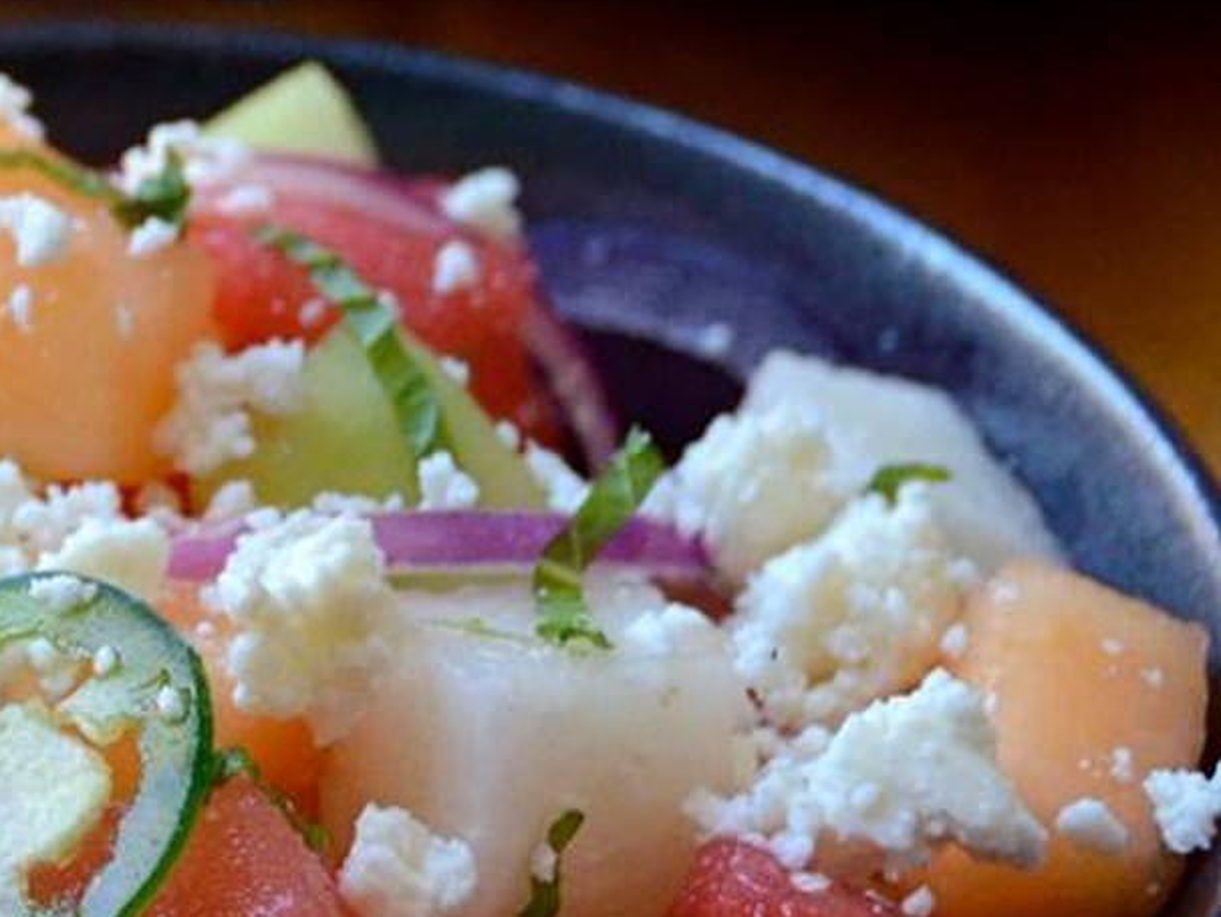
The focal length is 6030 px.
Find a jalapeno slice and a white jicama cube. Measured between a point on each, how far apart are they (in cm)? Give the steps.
Jalapeno slice: pixel (3, 789), depth ~ 32.9 cm
White jicama cube: pixel (547, 760), depth ~ 33.4 cm
Difference in the image plane ~ 3.0 cm
Depth difference = 33.4 - 32.9 = 0.5 cm
Distance = sqrt(difference in the image plane**2 + depth difference**2) = sqrt(3.0**2 + 0.5**2) = 3.0 cm
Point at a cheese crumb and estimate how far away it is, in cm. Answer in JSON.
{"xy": [887, 791], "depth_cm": 33.1}
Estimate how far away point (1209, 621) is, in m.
0.356
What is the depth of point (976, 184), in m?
0.496
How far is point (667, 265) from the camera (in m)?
0.397
